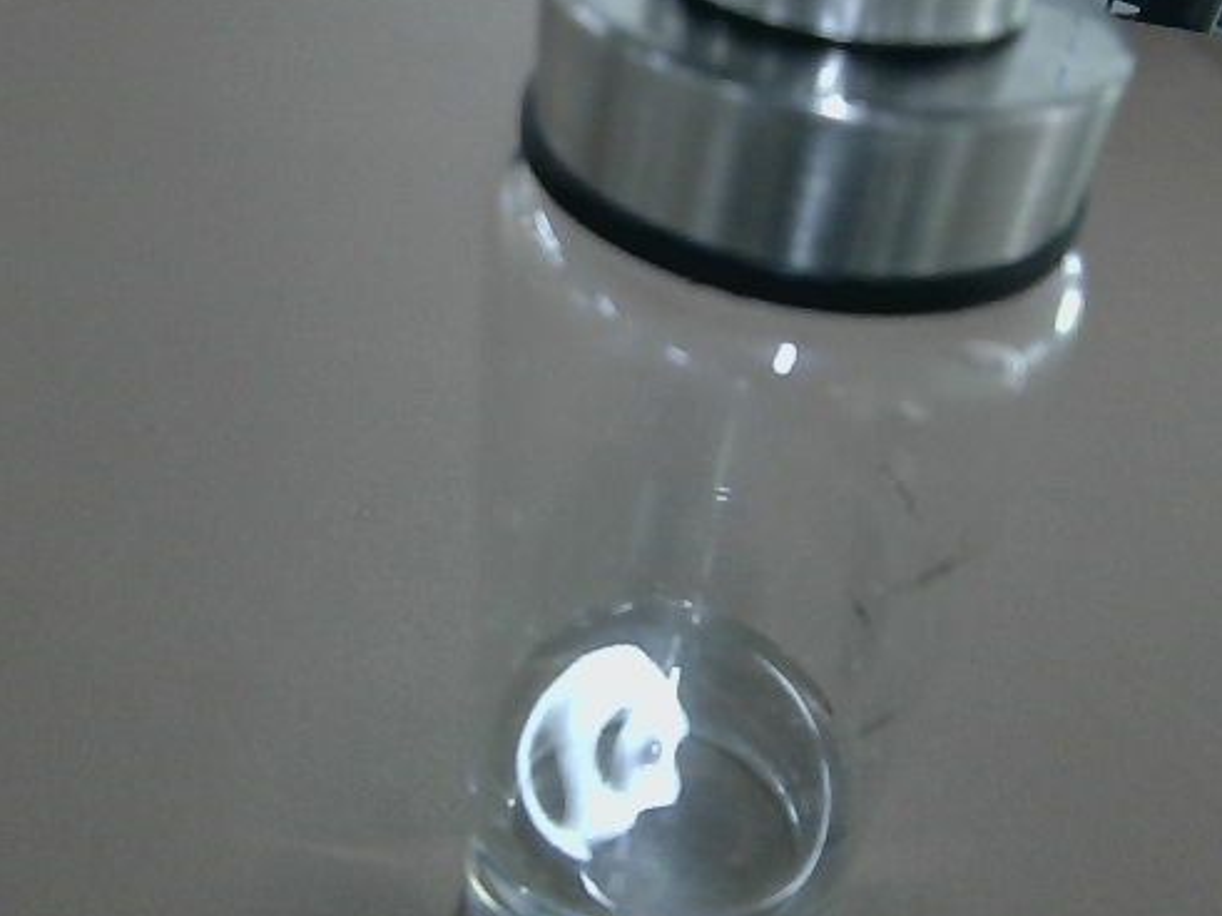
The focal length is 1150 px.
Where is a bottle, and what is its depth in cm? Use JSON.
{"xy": [785, 299], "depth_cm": 8.8}
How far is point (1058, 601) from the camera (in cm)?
26.9
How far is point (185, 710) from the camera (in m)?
0.219
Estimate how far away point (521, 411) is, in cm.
29.6
